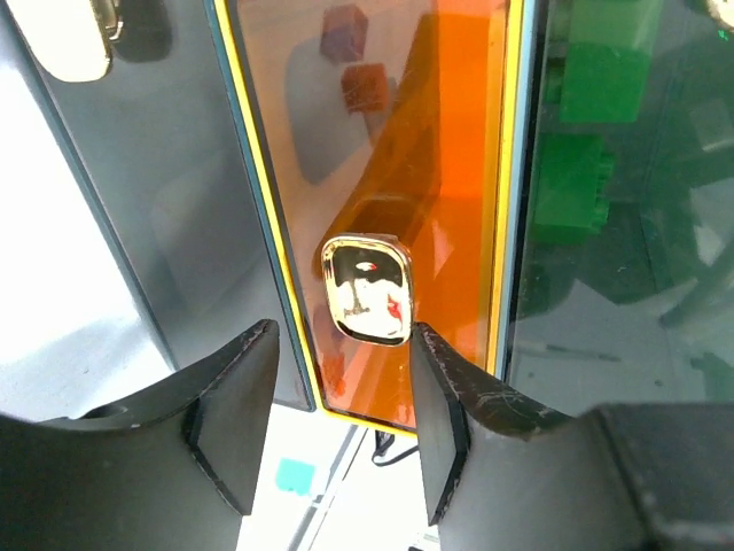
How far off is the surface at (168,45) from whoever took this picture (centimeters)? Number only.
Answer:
12.3
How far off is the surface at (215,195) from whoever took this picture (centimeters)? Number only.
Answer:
14.8
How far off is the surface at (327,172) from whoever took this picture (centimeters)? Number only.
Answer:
12.9
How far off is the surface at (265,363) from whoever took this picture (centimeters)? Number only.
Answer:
12.8
